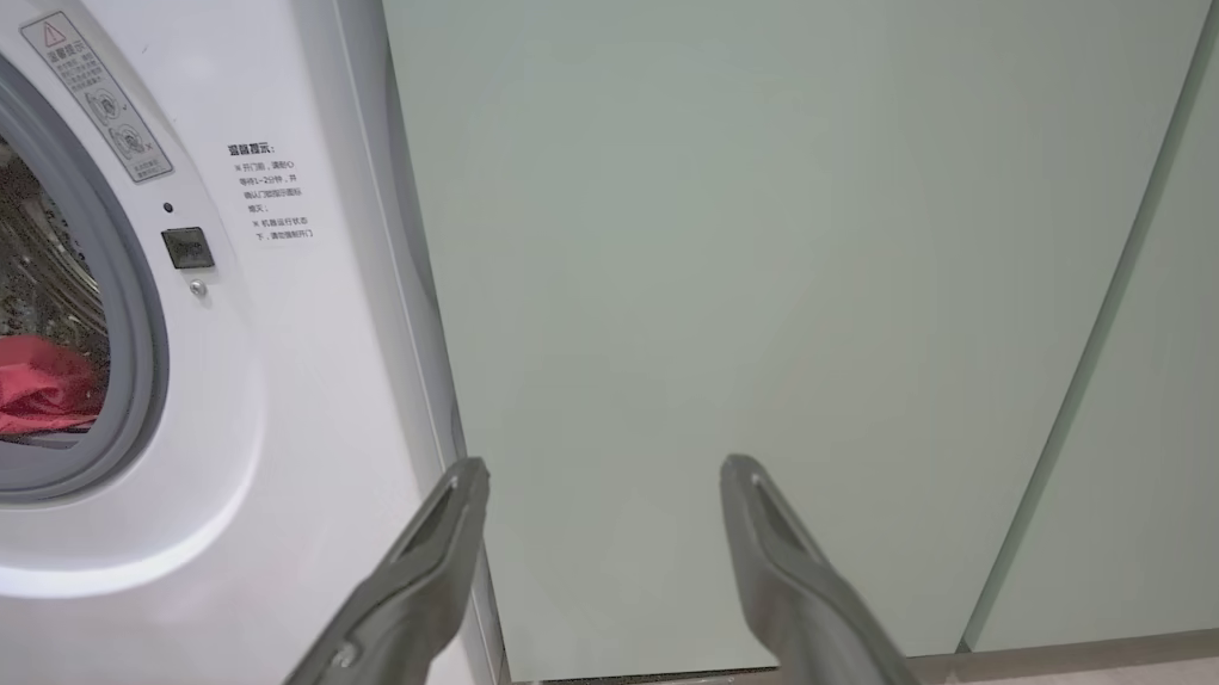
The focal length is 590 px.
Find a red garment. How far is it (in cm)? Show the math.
Position in the image: (19, 382)
Edges: (16, 335), (28, 433)
Size in the image = sqrt((28 - 16)^2 + (433 - 335)^2) = 99 px
Actual size ≈ 8.0 cm
Distance = focal length * actual size / size in the image = 590 * 8.0 / 99 = 47.7 cm
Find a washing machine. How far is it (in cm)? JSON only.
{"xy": [125, 191], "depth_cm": 31.5}
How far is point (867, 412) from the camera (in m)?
0.406
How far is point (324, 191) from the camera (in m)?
0.301
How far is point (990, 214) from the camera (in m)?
0.337
